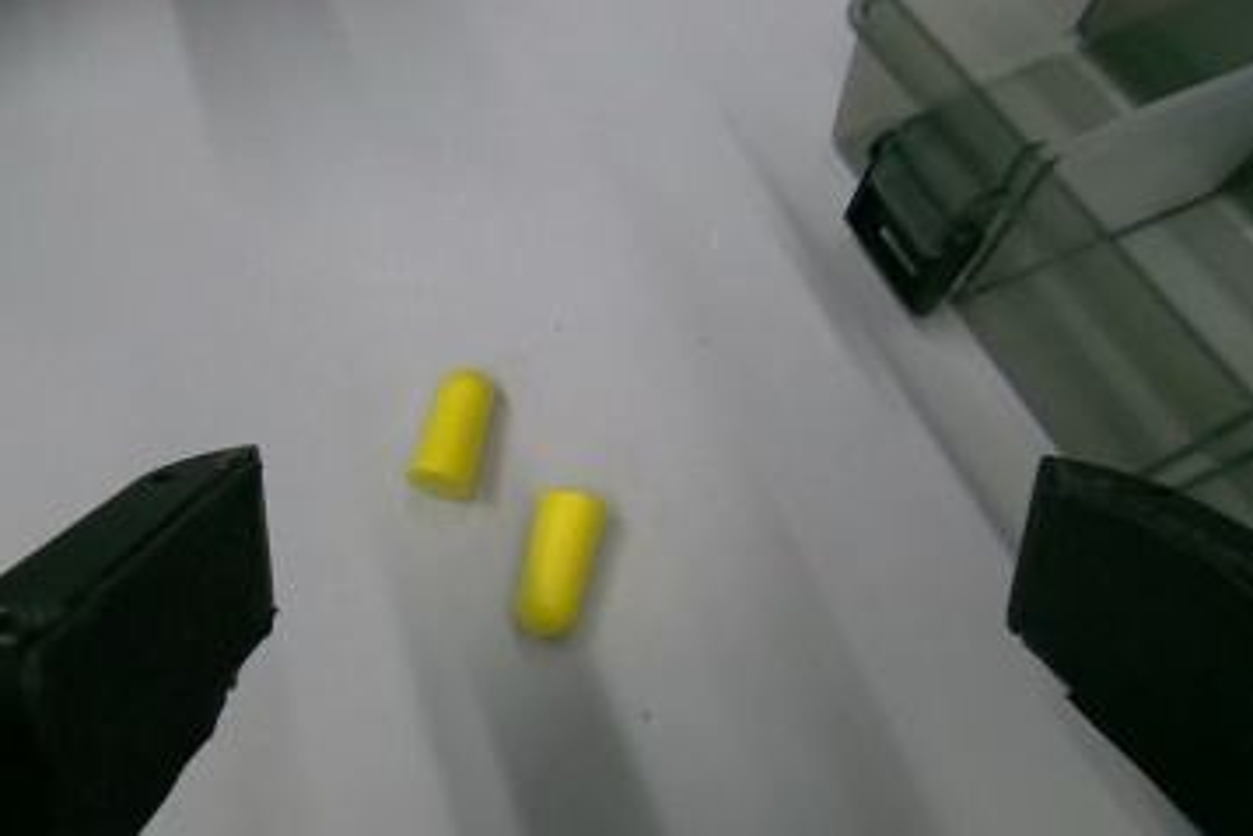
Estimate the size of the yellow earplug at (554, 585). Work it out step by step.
Actual span ≈ 2.5 cm
Edges: (543, 636), (576, 493)
Span in pixels = sqrt((576 - 543)^2 + (636 - 493)^2) = 147 px
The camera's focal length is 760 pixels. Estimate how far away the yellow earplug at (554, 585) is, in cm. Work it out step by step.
Depth = focal length * actual span / span in pixels = 760 * 2.5 / 147 = 12.9 cm
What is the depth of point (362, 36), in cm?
20.4
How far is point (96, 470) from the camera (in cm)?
16.0
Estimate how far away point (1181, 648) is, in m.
0.067
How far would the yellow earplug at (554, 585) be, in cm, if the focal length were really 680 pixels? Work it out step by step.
Depth = focal length * actual span / span in pixels = 680 * 2.5 / 147 = 11.6 cm
